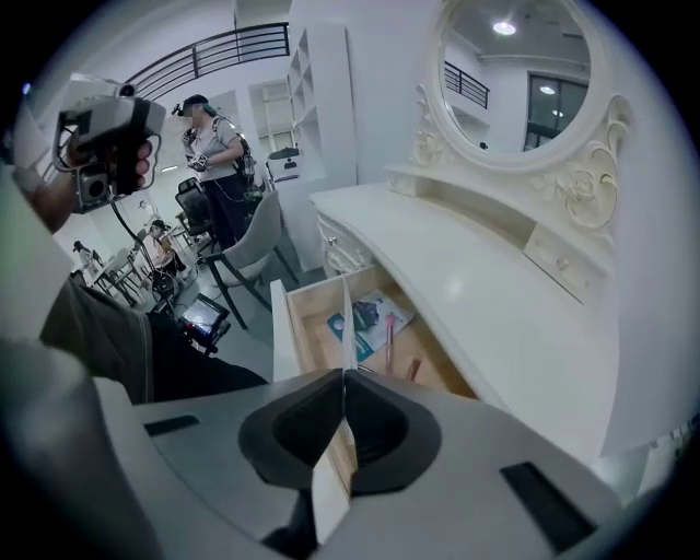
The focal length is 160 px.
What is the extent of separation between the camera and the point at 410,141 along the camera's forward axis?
565 mm

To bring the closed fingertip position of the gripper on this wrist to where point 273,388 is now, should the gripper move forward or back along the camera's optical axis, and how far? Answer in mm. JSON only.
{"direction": "back", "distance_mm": 34}

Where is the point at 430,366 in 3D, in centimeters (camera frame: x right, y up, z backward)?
(14.6, -13.7, -25.5)

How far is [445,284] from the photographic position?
0.207 meters

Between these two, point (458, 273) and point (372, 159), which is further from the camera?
point (372, 159)

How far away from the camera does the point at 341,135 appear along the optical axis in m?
0.883

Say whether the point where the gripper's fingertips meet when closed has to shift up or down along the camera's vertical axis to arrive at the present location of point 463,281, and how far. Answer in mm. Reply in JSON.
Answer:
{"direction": "up", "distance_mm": 63}

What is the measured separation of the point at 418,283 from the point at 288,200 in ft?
3.851

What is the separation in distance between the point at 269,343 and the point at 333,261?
29.28 inches

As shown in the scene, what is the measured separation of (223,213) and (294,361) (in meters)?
1.530

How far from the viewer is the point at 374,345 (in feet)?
0.975

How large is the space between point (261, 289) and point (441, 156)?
1.502 m

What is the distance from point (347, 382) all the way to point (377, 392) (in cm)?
2.8

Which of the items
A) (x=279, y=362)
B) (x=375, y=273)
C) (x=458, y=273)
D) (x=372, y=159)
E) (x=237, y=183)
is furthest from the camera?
(x=237, y=183)

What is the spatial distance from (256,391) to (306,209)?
1288mm

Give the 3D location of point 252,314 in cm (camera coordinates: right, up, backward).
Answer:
(-73.6, -20.1, -117.9)

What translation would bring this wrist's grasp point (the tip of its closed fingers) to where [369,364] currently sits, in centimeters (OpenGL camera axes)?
(4.6, -8.0, -16.6)

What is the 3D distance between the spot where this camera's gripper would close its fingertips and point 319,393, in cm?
2.9

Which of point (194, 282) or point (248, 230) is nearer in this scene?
point (248, 230)

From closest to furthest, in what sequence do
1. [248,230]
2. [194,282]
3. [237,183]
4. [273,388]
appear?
[273,388] → [248,230] → [237,183] → [194,282]

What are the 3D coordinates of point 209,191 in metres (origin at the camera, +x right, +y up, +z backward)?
(-1.083, 0.764, -0.970)

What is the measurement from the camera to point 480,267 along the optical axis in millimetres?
225

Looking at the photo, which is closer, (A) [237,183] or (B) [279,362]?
(B) [279,362]

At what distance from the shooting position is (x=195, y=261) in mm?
1795

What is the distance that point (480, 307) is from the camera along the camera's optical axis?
17.4cm

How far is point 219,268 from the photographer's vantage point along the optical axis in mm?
789

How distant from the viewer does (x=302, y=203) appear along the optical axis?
1.116 meters
